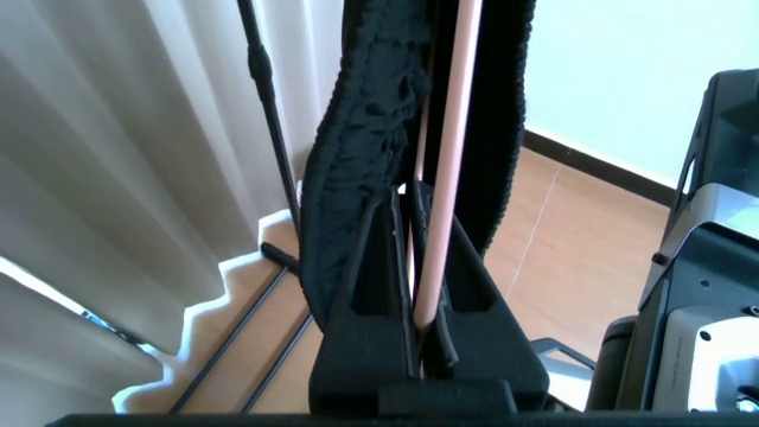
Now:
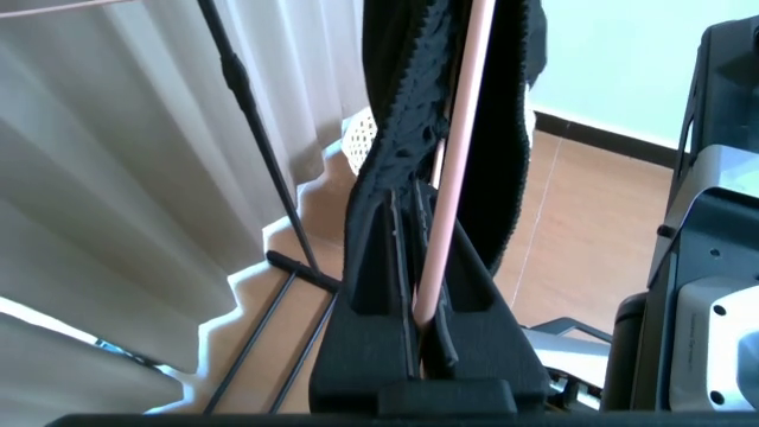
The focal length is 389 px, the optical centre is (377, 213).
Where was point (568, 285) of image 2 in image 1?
[554, 307]
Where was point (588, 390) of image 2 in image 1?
[565, 410]
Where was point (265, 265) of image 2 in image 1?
[257, 256]
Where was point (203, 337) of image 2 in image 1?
[188, 320]
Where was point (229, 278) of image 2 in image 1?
[220, 264]
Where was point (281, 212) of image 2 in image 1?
[281, 205]
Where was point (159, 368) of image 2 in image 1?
[141, 346]
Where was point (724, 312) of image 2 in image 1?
[709, 338]
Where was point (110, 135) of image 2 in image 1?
[125, 109]
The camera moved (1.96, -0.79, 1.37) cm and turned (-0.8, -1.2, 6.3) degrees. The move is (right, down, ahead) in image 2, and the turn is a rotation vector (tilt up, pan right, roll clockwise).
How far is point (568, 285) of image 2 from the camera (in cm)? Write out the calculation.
Match in image 1: (554, 307)
Lens distortion: small
Corrected for the turn = (554, 307) rotated by (0.8, 1.2, -6.3) degrees = (572, 282)
Shift in x = 572 - 568 = 4 px, too small to triangulate
Depth by eye: about 119.7 cm
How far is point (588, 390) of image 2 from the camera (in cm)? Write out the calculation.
Match in image 1: (565, 410)
Lens distortion: small
Corrected for the turn = (565, 410) rotated by (0.8, 1.2, -6.3) degrees = (594, 383)
Shift in y = 383 - 390 = -7 px, too small to triangulate
Depth by eye: about 82.7 cm
